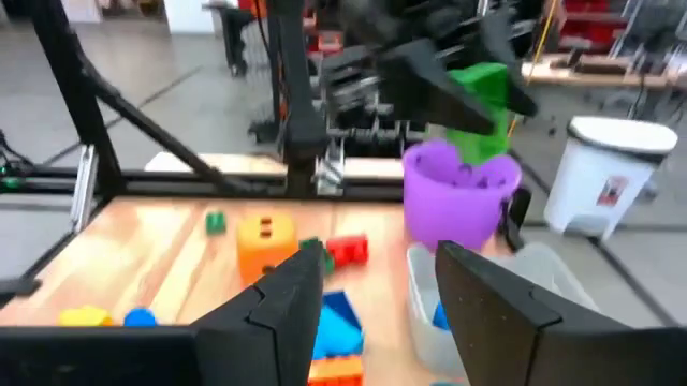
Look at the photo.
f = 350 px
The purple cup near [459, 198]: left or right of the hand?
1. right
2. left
1. right
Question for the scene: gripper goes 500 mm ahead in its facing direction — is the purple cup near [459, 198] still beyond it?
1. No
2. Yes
1. No
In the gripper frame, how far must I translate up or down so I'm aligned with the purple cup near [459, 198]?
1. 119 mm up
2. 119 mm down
2. 119 mm down
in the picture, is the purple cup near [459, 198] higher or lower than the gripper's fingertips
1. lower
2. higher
2. higher
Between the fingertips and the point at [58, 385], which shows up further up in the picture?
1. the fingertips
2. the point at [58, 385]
1. the fingertips
